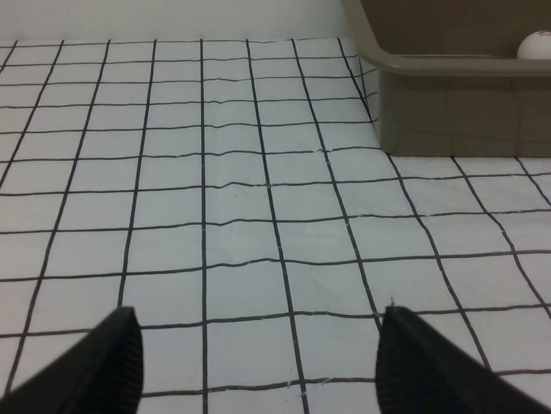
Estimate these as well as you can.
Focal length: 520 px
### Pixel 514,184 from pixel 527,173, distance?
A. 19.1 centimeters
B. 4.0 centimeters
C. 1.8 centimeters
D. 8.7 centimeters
C

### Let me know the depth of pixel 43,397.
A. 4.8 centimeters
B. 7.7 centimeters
B

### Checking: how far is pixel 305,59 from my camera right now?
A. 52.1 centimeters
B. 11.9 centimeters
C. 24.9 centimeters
A

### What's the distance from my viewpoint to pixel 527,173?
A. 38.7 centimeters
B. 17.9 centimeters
A

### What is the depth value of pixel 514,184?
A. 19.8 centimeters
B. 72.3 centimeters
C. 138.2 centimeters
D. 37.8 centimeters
D

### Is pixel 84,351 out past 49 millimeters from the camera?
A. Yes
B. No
A

